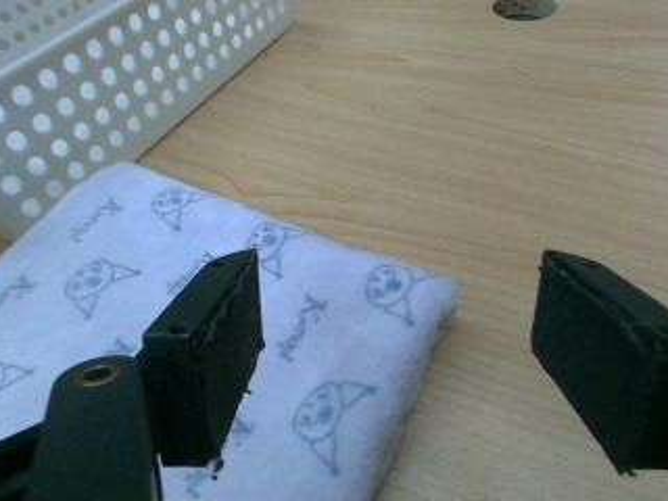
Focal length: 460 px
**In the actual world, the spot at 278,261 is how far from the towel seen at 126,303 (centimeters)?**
They're about 6.2 cm apart.

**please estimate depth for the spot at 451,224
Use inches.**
Depth: 8.7 in.

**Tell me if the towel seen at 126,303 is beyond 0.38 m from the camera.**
Nope

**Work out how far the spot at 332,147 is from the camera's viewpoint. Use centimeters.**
Approximately 27.0 cm.

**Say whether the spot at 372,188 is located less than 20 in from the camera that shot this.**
Yep

